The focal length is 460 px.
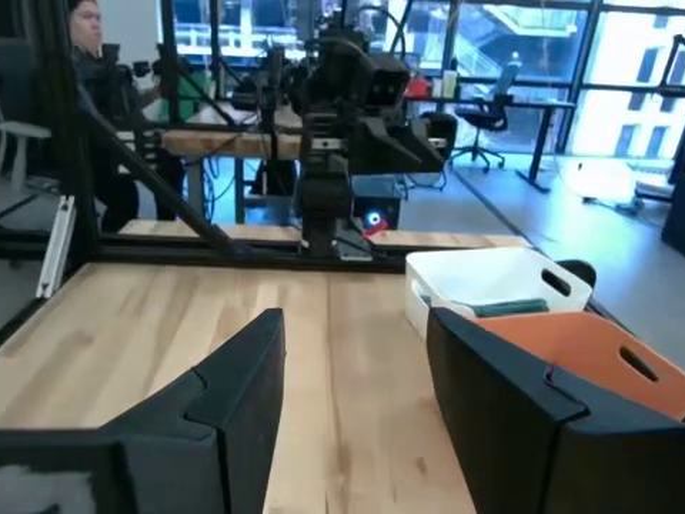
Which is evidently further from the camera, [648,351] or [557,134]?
[557,134]

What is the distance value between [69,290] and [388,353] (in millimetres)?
441

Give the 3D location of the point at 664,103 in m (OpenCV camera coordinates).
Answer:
(3.234, -1.543, 4.745)

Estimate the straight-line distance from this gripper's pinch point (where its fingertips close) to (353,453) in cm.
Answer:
33.5

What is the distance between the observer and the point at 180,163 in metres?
1.762

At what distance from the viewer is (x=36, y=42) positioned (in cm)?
56.4

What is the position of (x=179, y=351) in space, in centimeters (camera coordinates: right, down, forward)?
(-18.5, 10.7, 51.8)

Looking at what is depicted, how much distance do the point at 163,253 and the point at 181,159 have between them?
1.144 meters

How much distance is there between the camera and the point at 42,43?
1.857ft

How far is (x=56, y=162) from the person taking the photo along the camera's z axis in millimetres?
627

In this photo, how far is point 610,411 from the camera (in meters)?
0.062

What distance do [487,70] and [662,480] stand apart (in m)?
5.263

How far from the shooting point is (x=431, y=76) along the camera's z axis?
14.400 ft

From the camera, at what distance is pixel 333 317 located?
61.0 cm

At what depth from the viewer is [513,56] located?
468.0 cm

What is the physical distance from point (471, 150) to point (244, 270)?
470.1 centimetres

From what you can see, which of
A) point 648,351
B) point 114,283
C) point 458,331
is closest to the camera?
point 458,331

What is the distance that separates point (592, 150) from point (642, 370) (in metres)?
5.281

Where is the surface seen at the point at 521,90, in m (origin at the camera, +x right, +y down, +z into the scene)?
(1.831, -1.704, 4.799)

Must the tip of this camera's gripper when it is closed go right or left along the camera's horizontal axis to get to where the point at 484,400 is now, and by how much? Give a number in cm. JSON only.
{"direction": "right", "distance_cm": 1.8}

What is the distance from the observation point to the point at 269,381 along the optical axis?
0.084 metres

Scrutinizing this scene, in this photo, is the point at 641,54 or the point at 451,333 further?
the point at 641,54

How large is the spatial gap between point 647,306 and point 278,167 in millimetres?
2155

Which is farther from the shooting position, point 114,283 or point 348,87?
point 114,283

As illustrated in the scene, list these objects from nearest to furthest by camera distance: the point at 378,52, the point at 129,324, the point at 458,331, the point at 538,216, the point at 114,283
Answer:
the point at 458,331 < the point at 378,52 < the point at 129,324 < the point at 114,283 < the point at 538,216

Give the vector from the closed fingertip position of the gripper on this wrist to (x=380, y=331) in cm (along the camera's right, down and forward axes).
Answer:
(4.1, 7.6, 47.7)

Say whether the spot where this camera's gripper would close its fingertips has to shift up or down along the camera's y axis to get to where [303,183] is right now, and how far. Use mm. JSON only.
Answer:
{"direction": "up", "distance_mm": 125}
